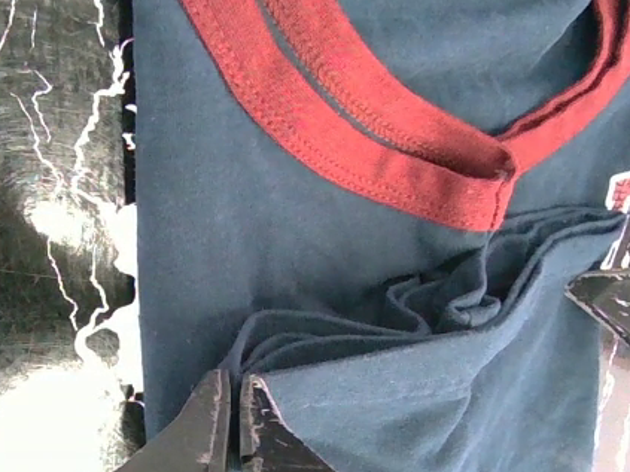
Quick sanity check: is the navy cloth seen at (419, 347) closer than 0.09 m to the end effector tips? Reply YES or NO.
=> YES
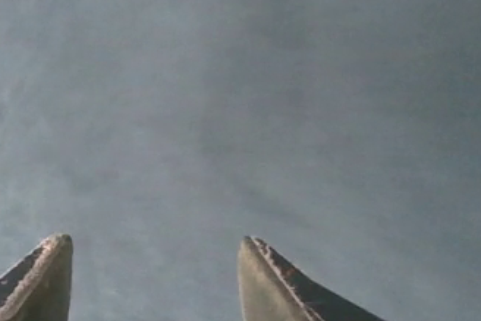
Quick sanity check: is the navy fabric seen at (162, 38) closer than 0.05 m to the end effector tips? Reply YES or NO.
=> NO
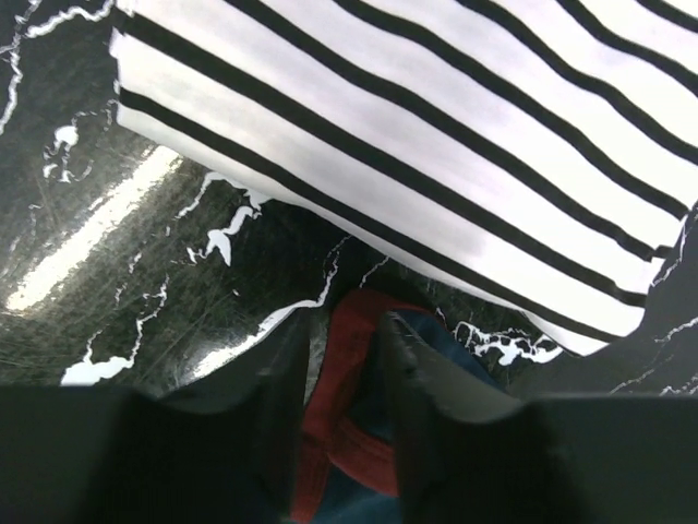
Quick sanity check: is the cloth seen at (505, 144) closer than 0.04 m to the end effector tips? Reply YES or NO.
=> NO
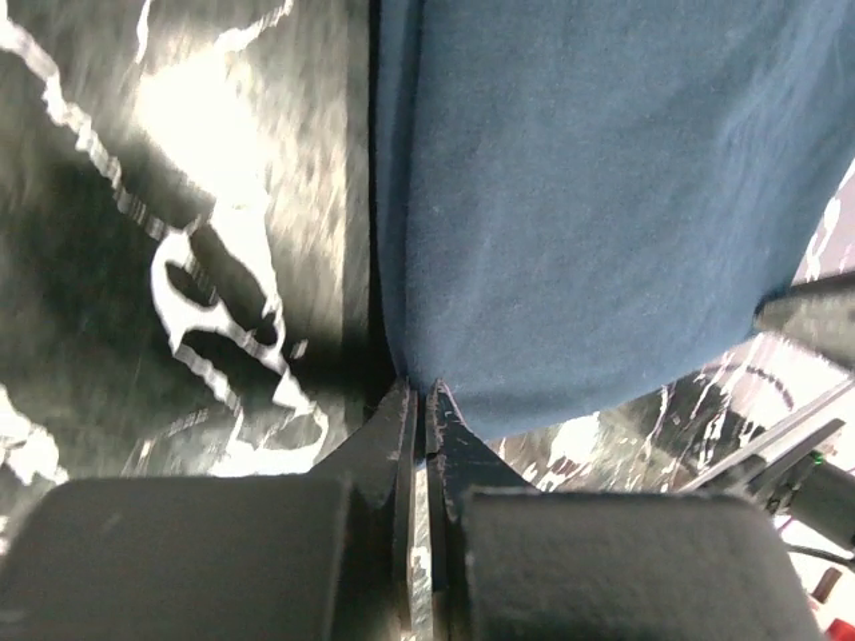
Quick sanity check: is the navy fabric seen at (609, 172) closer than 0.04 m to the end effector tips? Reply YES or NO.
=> NO
